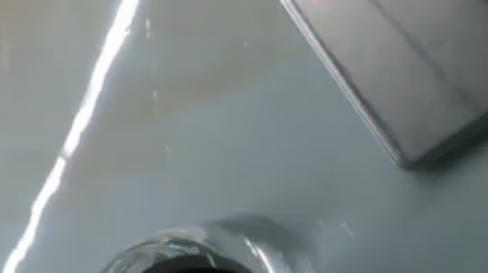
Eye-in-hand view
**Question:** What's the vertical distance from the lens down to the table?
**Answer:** 37.1 centimeters

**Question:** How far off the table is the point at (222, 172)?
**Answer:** 0.0 centimeters

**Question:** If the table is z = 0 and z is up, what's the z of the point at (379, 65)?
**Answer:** 1.5 centimeters

